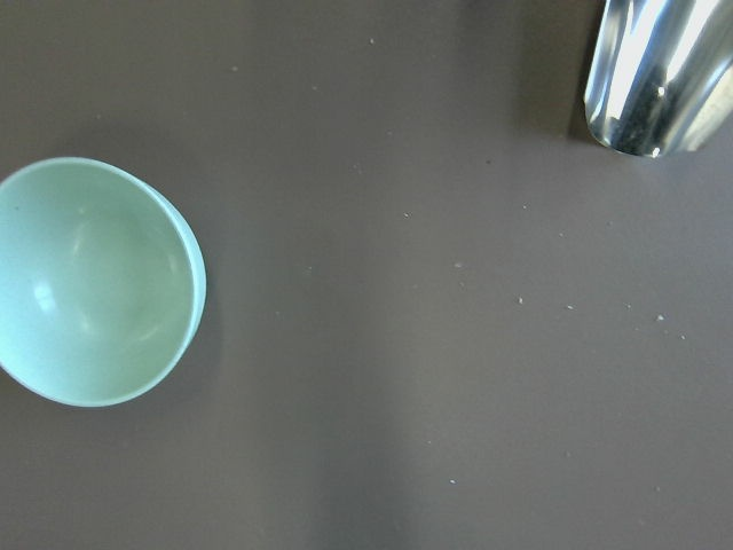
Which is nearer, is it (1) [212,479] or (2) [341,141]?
(2) [341,141]

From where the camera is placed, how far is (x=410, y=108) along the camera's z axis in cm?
31.1

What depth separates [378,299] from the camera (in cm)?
32.6

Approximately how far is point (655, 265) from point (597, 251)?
0.034m

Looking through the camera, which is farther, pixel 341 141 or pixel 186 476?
pixel 186 476

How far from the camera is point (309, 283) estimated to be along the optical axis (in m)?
0.329

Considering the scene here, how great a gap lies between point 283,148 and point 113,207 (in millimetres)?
110

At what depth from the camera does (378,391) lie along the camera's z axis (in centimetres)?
33.3

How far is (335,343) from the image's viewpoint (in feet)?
1.089

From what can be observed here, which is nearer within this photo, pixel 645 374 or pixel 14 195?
pixel 14 195

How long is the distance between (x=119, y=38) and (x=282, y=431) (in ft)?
0.867

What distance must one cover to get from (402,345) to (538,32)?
19.8 centimetres

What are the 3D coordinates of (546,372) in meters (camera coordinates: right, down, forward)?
(0.109, 0.060, 0.321)

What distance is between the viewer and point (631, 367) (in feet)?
1.038

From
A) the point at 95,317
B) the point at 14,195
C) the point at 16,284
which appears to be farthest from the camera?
the point at 95,317

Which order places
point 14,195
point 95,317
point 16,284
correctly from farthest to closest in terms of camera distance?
point 95,317 → point 16,284 → point 14,195

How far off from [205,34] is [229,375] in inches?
8.27

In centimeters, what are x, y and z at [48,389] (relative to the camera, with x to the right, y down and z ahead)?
(-17.9, 6.5, 29.7)

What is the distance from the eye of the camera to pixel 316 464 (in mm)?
342

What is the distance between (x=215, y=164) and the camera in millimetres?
326

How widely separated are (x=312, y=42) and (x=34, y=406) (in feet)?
0.982

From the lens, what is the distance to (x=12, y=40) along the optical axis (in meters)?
0.329

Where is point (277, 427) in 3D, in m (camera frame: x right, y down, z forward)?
(-0.058, 0.100, 0.342)
